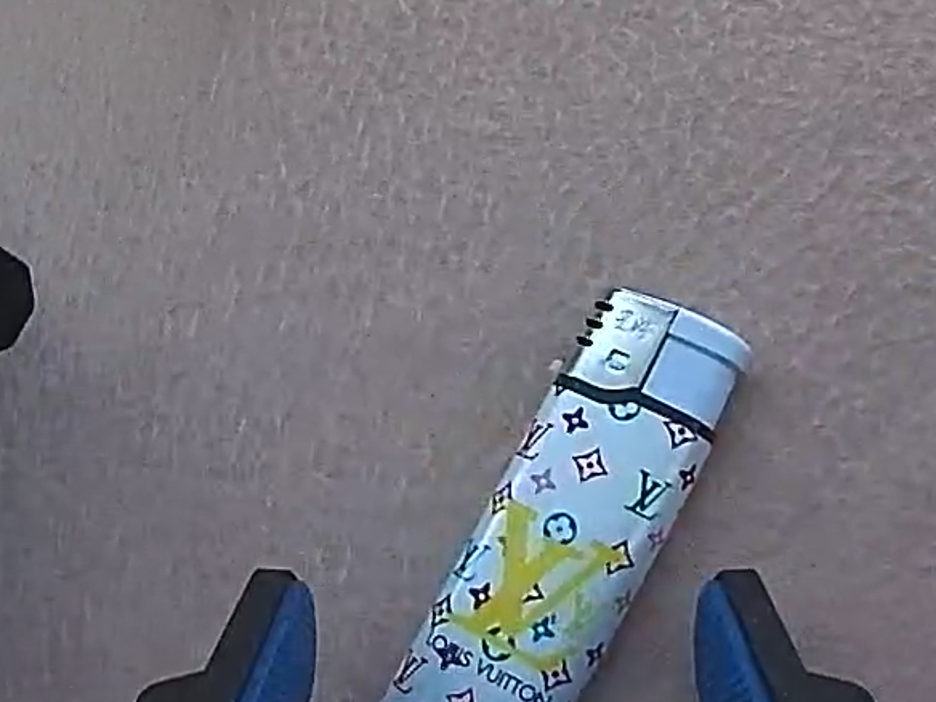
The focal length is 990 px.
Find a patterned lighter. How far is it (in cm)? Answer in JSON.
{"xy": [553, 592], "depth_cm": 12.5}
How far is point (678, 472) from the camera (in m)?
0.129
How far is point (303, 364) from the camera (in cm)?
15.4
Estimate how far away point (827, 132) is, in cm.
14.5
